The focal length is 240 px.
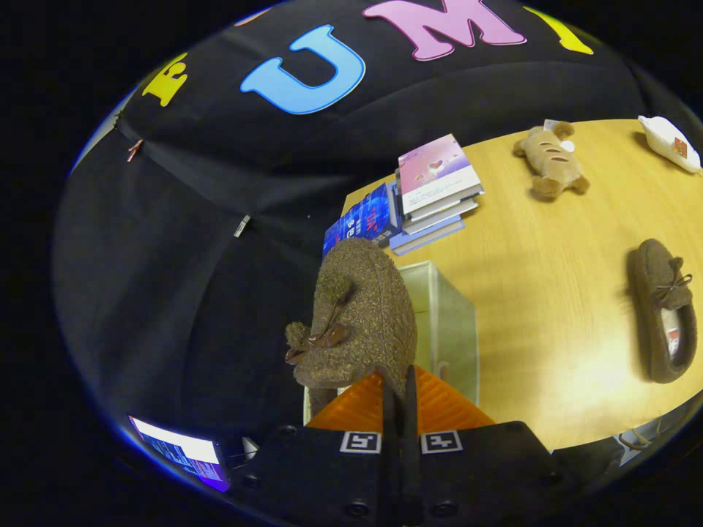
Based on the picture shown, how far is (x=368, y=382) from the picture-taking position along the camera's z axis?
0.12 m

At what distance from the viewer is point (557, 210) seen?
1.010 feet

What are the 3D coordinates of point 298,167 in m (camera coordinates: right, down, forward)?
(-0.221, -0.415, 0.845)

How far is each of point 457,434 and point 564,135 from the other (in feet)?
2.04

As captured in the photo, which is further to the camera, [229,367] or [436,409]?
[229,367]

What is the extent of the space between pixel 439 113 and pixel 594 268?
598mm

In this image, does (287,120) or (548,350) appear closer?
(548,350)

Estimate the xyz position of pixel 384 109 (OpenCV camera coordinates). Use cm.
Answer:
(6.3, -50.9, 55.2)

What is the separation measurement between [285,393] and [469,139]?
121.4 centimetres

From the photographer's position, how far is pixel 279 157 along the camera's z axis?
798 mm

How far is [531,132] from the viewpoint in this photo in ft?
1.21

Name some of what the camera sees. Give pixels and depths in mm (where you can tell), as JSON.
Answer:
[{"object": "white bottle", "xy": [668, 143]}, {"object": "wooden table", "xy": [559, 293], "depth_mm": 257}, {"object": "plush toy", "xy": [551, 161], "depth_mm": 290}, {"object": "lit screen", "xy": [178, 450]}, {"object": "pale storage box", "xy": [449, 322], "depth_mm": 235}, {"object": "brown fuzzy slipper", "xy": [361, 315]}]

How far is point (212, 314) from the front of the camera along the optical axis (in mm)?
776

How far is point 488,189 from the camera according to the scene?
0.45 metres

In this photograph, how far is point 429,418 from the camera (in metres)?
0.08

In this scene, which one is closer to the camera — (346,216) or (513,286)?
(513,286)

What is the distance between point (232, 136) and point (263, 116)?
0.570 ft

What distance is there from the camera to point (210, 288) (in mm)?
807
